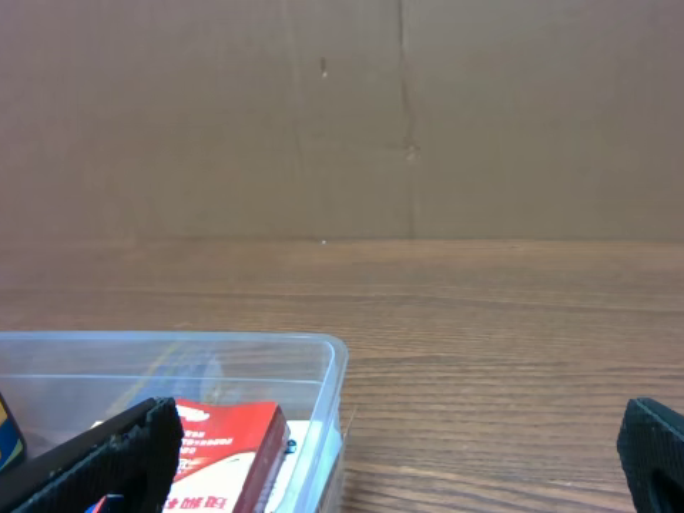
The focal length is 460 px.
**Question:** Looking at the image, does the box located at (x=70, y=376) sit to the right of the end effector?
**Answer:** nope

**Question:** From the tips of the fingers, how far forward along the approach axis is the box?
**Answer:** approximately 18.2 centimeters

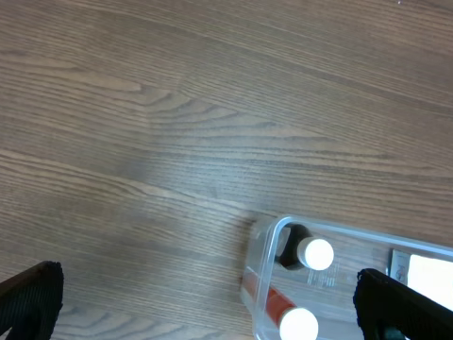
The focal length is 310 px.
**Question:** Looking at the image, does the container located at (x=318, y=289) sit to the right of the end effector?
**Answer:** yep

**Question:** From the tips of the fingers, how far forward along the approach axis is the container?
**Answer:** approximately 22.8 centimeters

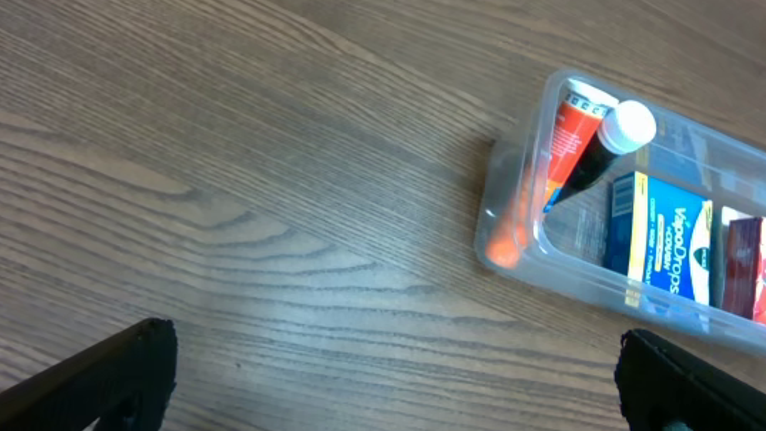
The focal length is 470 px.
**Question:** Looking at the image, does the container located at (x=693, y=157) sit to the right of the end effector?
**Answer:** yep

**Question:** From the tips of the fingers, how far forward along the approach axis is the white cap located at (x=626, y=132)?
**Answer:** approximately 20.5 centimeters

